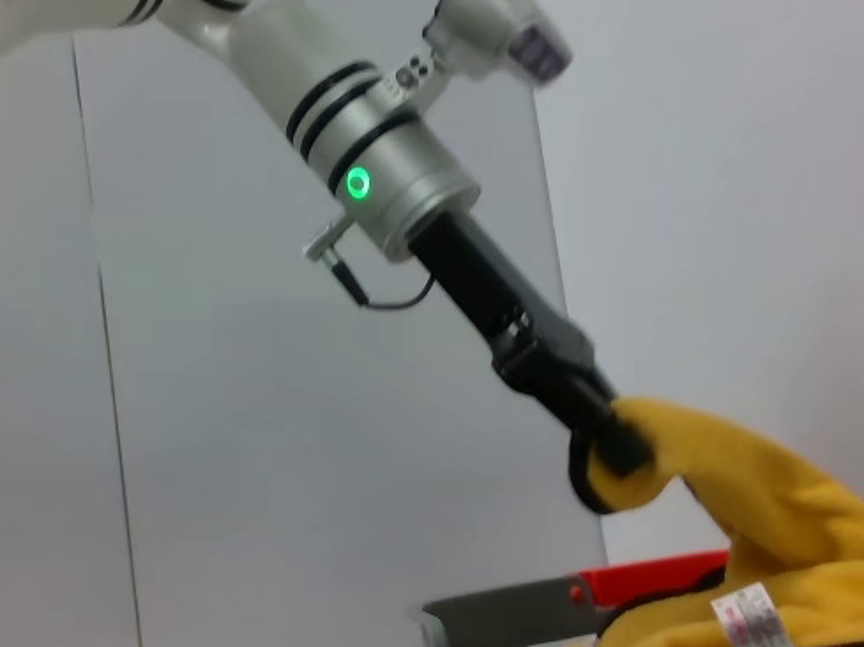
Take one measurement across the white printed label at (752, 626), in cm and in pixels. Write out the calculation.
Real span ~ 2.4 cm
Opposite edges: (728, 639), (778, 614)
Apparent span = sqrt((778 - 728)**2 + (639 - 614)**2) = 56 px
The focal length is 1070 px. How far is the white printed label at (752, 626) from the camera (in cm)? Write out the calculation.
Distance from the camera = focal length * real span / apparent span = 1070 * 2.4 / 56 = 45.9 cm
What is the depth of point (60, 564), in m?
0.772
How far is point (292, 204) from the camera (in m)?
0.870
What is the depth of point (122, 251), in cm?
82.1
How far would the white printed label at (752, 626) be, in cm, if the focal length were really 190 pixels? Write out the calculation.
Distance from the camera = focal length * real span / apparent span = 190 * 2.4 / 56 = 8.1 cm
